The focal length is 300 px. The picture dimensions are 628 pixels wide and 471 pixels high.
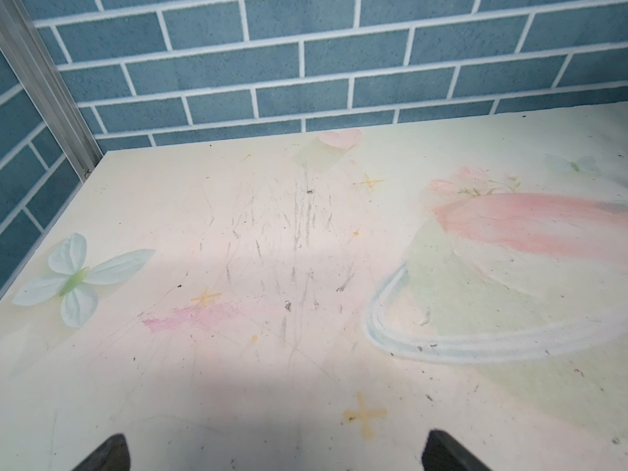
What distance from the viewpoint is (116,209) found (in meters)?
0.312

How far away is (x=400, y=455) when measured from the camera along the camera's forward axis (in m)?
0.155

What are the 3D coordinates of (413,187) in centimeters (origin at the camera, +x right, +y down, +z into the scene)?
(9.6, -4.2, 32.2)

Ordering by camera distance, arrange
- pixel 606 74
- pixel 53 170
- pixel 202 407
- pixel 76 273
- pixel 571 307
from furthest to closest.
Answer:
pixel 606 74 → pixel 53 170 → pixel 76 273 → pixel 571 307 → pixel 202 407

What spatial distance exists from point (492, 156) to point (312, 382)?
0.992 feet

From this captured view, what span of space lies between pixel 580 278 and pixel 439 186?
12.8 centimetres

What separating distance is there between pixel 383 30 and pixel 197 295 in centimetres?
34.2

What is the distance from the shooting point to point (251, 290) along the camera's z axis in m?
0.232

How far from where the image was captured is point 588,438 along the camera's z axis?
0.166m

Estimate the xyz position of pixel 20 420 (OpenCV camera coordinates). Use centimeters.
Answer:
(-18.8, 10.9, 15.9)

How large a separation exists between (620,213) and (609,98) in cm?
24.7

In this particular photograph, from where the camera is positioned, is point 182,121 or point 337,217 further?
point 182,121

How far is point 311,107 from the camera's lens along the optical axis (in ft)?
1.393

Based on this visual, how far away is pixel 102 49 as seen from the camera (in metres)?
0.356

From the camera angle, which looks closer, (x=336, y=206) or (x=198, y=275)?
(x=198, y=275)

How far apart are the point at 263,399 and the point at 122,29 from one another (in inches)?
16.01

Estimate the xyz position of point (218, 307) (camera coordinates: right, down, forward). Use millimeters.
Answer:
(-75, 52, 220)

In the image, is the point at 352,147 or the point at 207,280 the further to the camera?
the point at 352,147

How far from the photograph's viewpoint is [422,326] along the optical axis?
211 mm

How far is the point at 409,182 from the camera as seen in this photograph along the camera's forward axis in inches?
12.93

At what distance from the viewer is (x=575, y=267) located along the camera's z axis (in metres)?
0.248

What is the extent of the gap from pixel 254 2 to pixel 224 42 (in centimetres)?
5.0

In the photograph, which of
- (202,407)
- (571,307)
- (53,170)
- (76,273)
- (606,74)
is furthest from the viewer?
(606,74)
